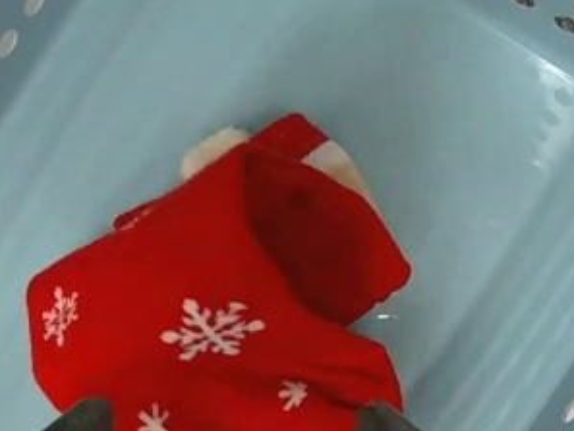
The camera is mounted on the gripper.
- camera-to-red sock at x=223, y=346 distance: 0.204 m
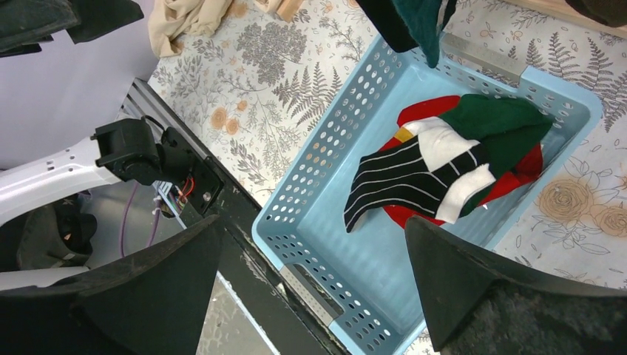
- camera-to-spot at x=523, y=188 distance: 0.311 m
